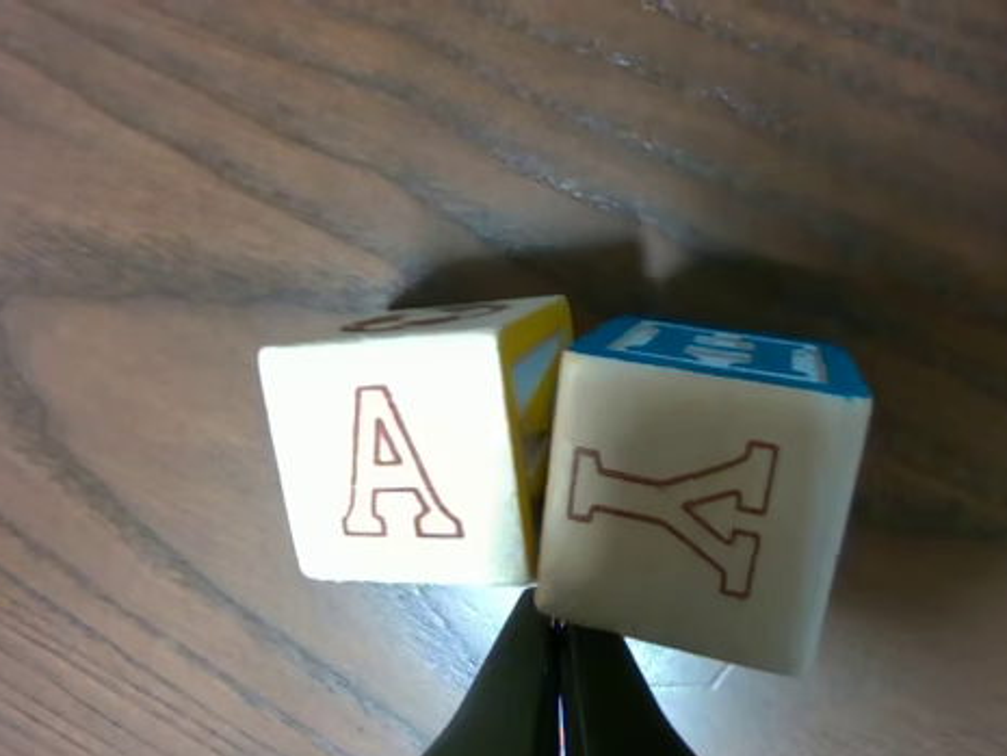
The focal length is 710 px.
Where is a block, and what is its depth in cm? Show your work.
Position in the image: (711, 419)
Edges: (550, 461), (846, 516)
Apparent size = sqrt((846 - 550)^2 + (516 - 461)^2) = 301 px
Actual size ≈ 2.9 cm
Distance = focal length * actual size / apparent size = 710 * 2.9 / 301 = 6.8 cm
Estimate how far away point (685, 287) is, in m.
0.095
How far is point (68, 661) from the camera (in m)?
0.147
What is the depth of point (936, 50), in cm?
8.1
